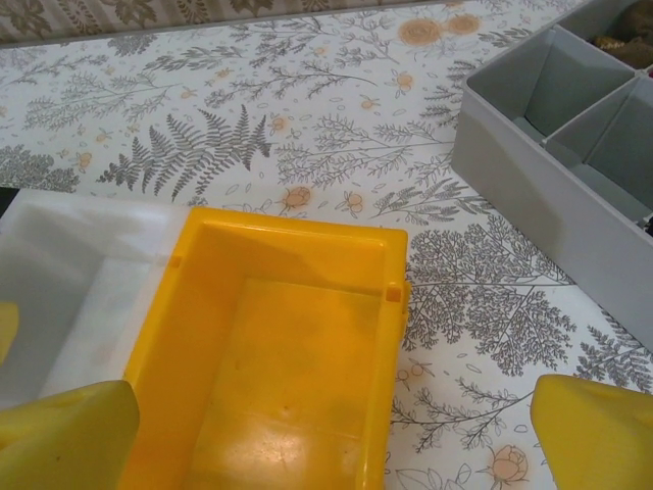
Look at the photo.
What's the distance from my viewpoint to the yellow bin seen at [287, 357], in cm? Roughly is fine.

25

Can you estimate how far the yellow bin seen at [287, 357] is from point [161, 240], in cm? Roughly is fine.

10

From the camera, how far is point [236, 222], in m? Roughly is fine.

0.22

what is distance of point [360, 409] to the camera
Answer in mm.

233

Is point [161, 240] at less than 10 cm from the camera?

nope

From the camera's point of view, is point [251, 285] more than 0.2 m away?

yep

